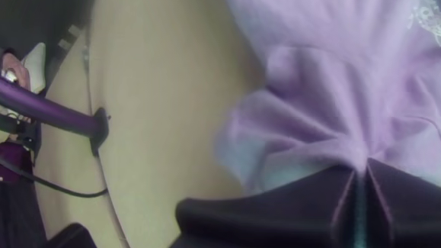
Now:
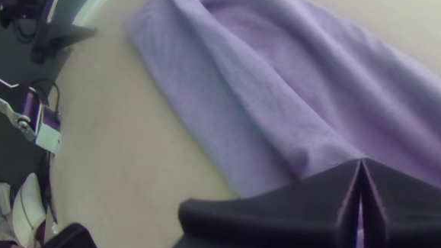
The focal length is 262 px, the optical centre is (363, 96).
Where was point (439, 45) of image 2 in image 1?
out of view
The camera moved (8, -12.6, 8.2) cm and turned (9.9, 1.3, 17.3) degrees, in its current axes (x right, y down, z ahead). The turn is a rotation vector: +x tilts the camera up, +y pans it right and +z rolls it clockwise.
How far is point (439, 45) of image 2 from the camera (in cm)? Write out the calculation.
In image 1: out of view, so can't triangulate
Depth ≈ 21.1 cm
